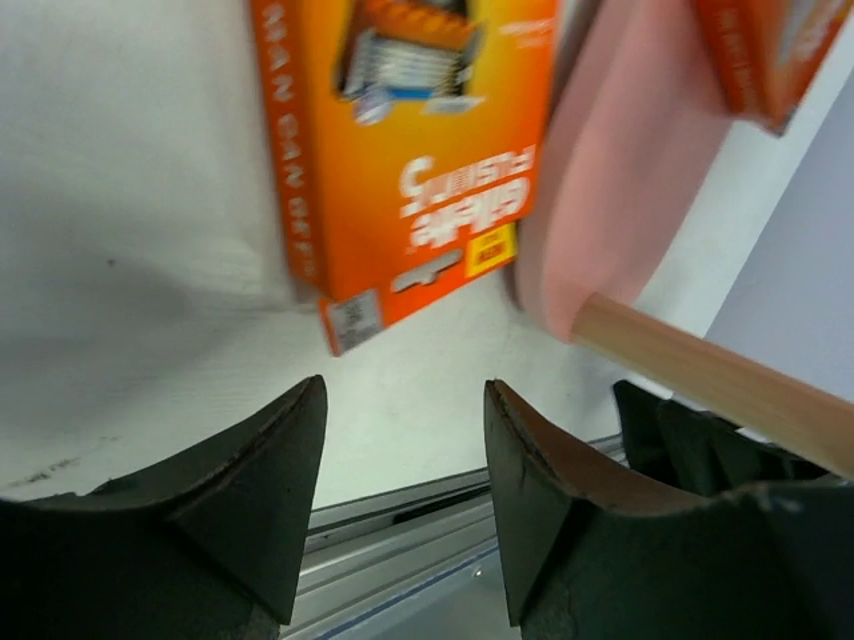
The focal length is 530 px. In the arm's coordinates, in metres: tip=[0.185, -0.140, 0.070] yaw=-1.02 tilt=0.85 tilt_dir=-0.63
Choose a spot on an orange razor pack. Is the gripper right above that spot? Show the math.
Orange razor pack: at (407, 106)
Spot straight below the gripper: (332, 337)
Gap right in the picture ≈ 0.029 m
Gap up in the picture ≈ 0.068 m
Picture right, in the arm's axes = (cos(yaw), sin(yaw)) = (cos(-1.02), sin(-1.02)) = (0.523, -0.852)
Picture up, in the arm's axes = (-sin(yaw), cos(yaw)) = (0.852, 0.523)
Move = gap right * picture right + gap up * picture up = 0.029 * (0.523, -0.852) + 0.068 * (0.852, 0.523) = (0.073, 0.011) m
New position = tip + move = (0.185, -0.140) + (0.073, 0.011) = (0.258, -0.129) m
Distance to move = sqrt(0.073^2 + 0.011^2) = 0.074 m
Lined up (within 0.02 m)? 0.074 >= 0.02, so no
